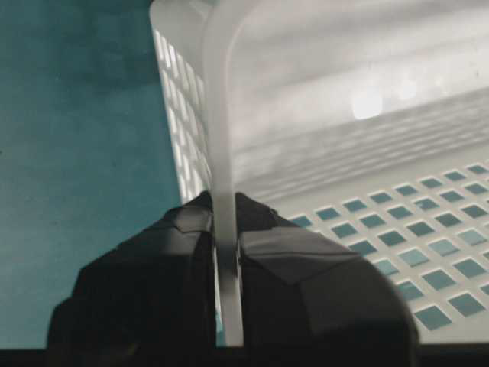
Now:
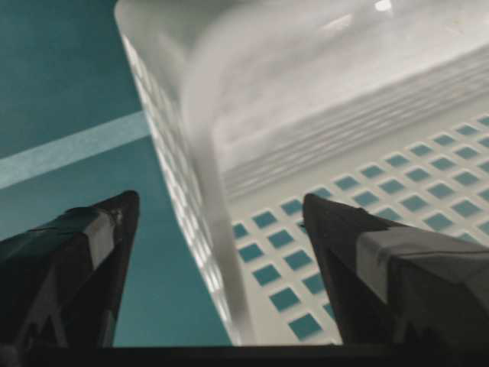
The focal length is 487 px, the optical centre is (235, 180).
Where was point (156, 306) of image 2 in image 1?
out of view
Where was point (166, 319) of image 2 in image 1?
out of view
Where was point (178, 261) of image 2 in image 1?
out of view
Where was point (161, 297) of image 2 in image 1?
out of view
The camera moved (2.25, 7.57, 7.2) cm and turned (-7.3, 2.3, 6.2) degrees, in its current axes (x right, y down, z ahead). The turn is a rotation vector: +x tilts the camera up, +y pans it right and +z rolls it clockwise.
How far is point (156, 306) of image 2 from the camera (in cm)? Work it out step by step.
Match in image 1: out of view, so can't triangulate
Depth by eye: about 27.2 cm
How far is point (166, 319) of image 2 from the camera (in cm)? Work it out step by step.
Match in image 1: out of view, so can't triangulate
Depth by eye: about 28.0 cm
